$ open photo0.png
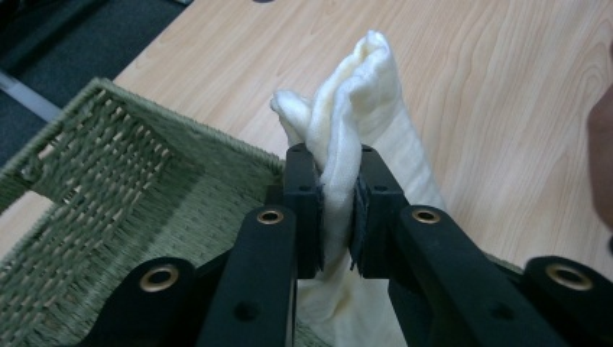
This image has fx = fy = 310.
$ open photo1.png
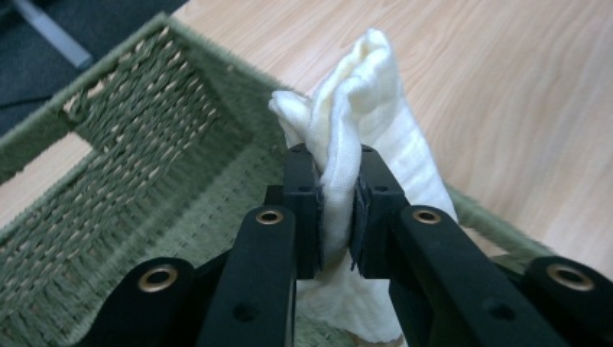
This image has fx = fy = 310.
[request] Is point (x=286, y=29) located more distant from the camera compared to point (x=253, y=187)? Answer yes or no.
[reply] yes
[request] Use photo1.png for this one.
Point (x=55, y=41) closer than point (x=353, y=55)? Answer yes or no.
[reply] no
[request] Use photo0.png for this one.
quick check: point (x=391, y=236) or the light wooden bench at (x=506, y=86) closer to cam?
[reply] Closer: point (x=391, y=236)
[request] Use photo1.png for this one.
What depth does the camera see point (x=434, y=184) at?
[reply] Looks like 13.6 cm.
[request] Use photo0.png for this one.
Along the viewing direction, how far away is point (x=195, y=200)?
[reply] Roughly 30.0 cm from the viewpoint.
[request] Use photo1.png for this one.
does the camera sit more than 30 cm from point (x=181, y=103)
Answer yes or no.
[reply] no
